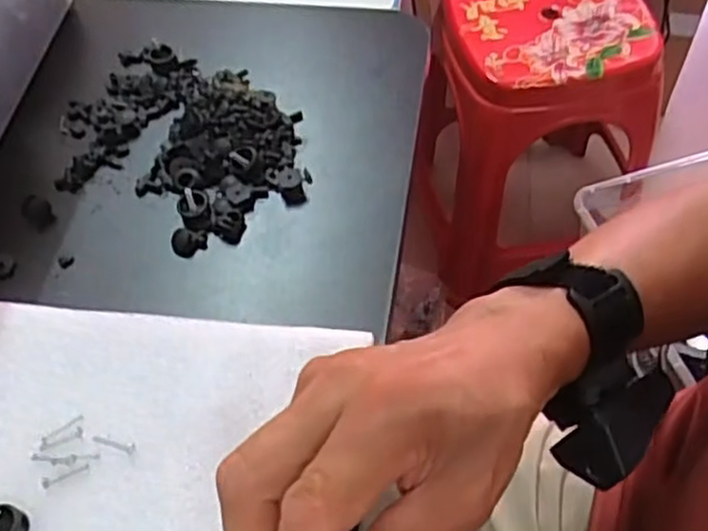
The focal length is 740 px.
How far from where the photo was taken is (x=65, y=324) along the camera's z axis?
0.364 m

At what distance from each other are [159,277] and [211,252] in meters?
0.030

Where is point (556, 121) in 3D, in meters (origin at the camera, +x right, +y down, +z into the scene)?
(0.271, -0.192, 0.980)

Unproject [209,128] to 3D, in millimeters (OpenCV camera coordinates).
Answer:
(-83, -78, 440)

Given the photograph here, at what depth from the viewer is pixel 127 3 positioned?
53.9cm

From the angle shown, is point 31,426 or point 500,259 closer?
point 31,426

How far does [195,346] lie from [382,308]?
91mm

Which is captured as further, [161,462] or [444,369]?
[161,462]

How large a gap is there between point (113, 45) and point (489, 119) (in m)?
0.576

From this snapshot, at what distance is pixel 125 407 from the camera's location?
1.097 feet

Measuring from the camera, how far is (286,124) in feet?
1.463

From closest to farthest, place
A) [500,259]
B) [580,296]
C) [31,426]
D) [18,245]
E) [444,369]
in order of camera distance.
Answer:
[444,369] → [580,296] → [31,426] → [18,245] → [500,259]

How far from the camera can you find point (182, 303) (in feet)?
1.231

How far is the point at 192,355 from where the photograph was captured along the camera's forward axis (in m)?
0.347

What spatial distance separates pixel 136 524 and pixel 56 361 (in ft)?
0.302

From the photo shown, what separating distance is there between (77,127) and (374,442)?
0.327 meters

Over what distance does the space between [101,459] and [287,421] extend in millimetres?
129

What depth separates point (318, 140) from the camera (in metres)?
0.439

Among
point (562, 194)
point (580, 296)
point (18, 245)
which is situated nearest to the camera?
point (580, 296)

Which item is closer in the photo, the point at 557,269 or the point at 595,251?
the point at 557,269

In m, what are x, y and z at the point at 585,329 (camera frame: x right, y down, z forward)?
(0.097, 0.027, 0.299)

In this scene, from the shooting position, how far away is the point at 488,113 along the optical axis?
0.964m

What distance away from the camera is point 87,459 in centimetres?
32.3
